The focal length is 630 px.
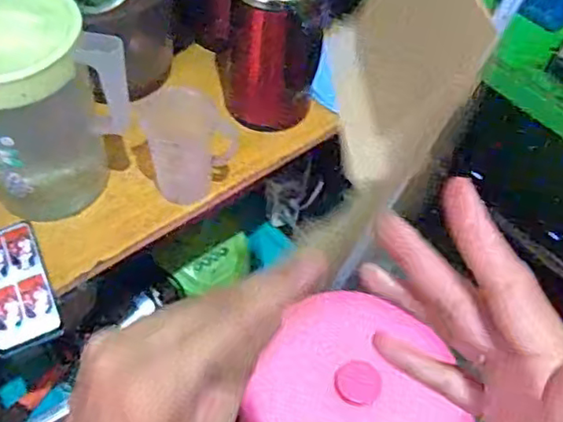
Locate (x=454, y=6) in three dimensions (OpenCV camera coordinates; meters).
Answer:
(0.276, -0.329, 1.015)

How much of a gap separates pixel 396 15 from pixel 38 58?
63.5cm

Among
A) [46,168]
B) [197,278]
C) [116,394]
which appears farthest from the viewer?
[197,278]

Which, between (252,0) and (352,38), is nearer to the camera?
(252,0)

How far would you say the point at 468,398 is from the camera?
0.275 m

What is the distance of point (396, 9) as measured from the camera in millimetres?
1039

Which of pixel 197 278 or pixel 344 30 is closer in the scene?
pixel 197 278

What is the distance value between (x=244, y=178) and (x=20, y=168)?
0.948 ft

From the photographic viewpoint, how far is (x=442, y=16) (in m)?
1.024

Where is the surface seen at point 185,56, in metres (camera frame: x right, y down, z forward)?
(-0.166, -0.268, 1.056)

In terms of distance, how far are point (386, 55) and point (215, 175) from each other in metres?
0.417

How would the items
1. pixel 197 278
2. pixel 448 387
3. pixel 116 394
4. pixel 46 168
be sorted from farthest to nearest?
pixel 197 278, pixel 46 168, pixel 448 387, pixel 116 394

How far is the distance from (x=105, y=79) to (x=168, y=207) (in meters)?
0.199

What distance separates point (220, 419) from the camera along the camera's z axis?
25.7cm

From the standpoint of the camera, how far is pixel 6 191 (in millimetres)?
727

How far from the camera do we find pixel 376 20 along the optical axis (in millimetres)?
1047

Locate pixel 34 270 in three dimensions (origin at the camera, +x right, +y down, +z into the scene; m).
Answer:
(-0.303, 0.074, 0.749)

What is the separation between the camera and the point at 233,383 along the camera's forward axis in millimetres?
261

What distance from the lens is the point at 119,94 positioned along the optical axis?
692mm

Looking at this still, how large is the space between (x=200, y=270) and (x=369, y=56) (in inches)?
19.13

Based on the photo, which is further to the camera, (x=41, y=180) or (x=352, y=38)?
(x=352, y=38)

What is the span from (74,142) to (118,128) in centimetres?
5.8

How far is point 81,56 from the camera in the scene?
62.7cm
